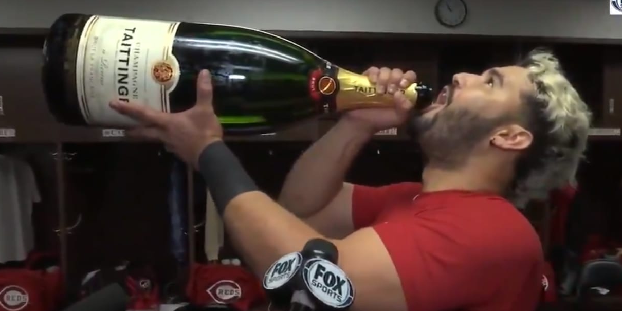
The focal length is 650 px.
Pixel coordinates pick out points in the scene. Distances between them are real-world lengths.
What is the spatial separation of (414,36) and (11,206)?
211 cm

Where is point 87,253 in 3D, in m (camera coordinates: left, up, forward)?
(1.20, -0.52, 3.47)

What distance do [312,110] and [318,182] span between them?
128mm

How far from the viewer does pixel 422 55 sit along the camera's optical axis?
130 inches

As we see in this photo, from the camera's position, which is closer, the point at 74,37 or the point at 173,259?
the point at 74,37

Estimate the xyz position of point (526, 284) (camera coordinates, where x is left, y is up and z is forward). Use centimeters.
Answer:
(-28, -17, 84)

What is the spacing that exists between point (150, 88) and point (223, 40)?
218 mm

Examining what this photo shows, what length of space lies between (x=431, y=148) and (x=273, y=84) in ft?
1.02

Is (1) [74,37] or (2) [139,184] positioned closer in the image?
(1) [74,37]

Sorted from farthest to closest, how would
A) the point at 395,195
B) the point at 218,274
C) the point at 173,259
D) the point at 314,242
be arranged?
the point at 173,259
the point at 218,274
the point at 395,195
the point at 314,242

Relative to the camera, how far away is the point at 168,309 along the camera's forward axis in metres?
3.15

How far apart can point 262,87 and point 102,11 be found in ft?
8.92

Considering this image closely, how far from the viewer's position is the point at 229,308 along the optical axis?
2.67 m

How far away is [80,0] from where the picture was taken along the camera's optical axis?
350 cm

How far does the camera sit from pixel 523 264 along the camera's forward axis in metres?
0.80

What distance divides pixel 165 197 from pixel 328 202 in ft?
8.31

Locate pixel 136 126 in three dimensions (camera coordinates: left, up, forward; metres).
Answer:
(0.24, 0.04, 0.89)

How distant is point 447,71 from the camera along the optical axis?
11.6 feet

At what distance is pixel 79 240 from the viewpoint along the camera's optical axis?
11.1 feet

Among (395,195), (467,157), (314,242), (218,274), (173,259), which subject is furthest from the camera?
(173,259)

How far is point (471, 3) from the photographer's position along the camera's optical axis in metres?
3.73

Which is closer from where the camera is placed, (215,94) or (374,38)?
(215,94)

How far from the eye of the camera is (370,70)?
106 cm
